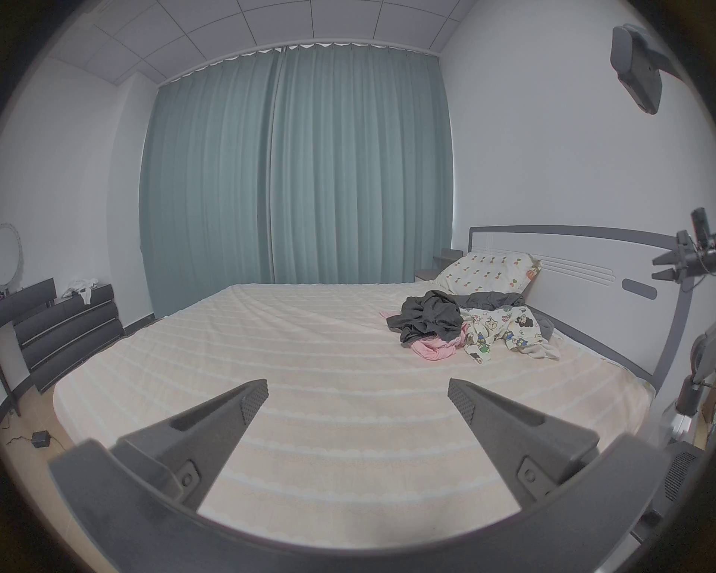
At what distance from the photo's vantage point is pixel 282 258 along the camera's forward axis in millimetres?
1616

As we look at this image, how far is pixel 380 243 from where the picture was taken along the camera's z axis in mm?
1653

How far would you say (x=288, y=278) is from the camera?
5.445ft

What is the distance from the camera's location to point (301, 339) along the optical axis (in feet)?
2.157

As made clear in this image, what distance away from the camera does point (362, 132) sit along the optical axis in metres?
1.428

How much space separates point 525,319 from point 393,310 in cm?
56.9

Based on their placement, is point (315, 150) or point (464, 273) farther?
point (315, 150)

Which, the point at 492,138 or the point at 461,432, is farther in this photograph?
the point at 492,138

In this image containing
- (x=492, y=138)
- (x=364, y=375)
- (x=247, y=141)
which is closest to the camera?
(x=364, y=375)

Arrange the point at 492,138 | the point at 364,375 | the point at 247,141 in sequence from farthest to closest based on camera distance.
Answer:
the point at 247,141 > the point at 492,138 > the point at 364,375

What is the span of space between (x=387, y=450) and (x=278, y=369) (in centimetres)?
35.2

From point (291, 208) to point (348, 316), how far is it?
1154 millimetres

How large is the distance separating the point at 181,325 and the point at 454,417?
1.096 metres

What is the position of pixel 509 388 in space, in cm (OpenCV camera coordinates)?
(37.9, 25.4, 36.6)

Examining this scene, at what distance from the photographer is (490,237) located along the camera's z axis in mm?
1158

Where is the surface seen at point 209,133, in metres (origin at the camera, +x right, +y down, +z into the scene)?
(-1.408, -1.454, 1.243)

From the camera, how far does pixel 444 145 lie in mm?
1499

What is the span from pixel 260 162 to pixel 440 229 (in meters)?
1.776

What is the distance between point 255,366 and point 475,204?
5.714ft

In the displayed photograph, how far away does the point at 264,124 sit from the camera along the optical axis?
130.8cm

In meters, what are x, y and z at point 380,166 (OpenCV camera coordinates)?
(0.199, -1.030, 1.501)

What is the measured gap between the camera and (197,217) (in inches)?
56.66

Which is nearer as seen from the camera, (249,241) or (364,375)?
(364,375)
